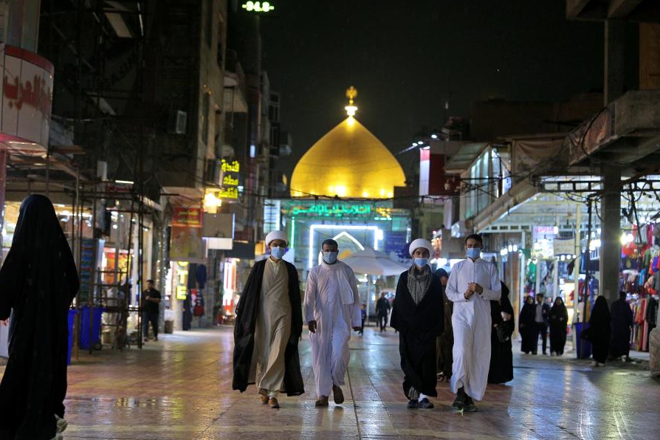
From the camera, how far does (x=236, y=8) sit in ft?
156

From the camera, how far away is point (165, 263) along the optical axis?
32.4m

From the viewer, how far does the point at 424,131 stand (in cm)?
5221

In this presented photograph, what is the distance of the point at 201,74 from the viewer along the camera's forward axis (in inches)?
1303

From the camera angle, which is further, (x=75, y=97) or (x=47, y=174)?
(x=75, y=97)

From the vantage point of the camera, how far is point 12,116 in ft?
45.9

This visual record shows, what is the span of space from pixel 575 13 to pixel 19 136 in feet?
39.1

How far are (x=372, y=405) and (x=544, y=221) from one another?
2093 cm

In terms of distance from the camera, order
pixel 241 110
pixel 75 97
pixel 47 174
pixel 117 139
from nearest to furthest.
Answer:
pixel 47 174
pixel 75 97
pixel 117 139
pixel 241 110

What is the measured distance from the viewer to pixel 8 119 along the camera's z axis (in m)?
13.8

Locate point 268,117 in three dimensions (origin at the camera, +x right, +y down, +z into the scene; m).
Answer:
(-4.08, -6.81, 66.74)

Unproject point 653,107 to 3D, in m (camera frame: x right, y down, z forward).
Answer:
(5.41, -1.88, 16.83)

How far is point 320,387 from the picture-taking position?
388 inches

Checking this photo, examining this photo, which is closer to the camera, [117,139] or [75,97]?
[75,97]

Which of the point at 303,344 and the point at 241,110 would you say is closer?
the point at 303,344

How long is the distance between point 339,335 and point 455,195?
27.1 m

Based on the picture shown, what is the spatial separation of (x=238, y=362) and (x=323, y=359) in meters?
0.86

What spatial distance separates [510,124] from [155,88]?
13734mm

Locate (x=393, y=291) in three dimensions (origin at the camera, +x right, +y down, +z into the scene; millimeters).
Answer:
(3767, 4295, 60222)

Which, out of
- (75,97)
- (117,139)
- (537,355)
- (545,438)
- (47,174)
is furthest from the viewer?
(117,139)

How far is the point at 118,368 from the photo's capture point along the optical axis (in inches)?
582

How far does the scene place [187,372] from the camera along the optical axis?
14292 mm

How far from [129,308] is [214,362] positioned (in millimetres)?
4298
